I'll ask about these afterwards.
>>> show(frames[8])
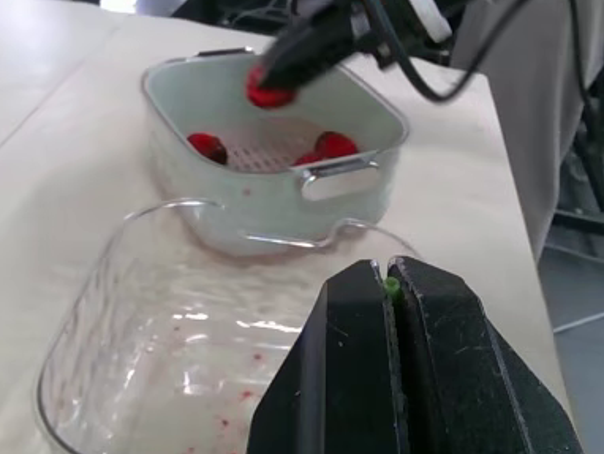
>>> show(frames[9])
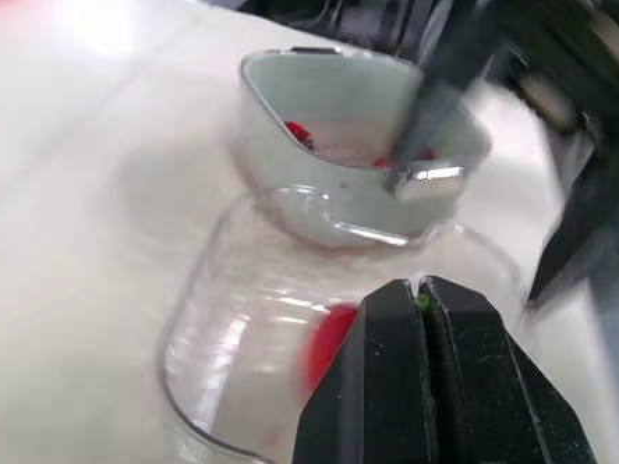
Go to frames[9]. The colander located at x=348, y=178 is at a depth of 31.6 centimeters.
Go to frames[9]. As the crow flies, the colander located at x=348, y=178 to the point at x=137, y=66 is 28.7 centimeters.
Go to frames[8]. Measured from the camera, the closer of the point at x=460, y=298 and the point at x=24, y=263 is the point at x=460, y=298.
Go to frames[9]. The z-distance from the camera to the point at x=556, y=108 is 16.3 centimeters.
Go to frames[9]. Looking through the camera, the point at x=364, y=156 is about 42.0 centimeters away.
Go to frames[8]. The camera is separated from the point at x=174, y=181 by 37.3 centimeters.
